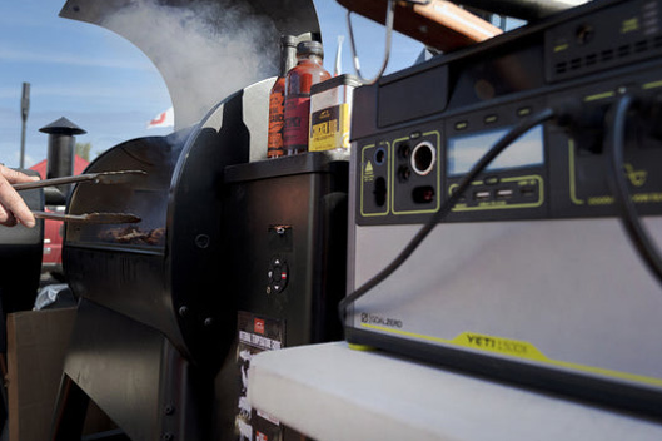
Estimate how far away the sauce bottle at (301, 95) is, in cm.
118.8
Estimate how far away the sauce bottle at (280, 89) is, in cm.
125.9
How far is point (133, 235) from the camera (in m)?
1.503
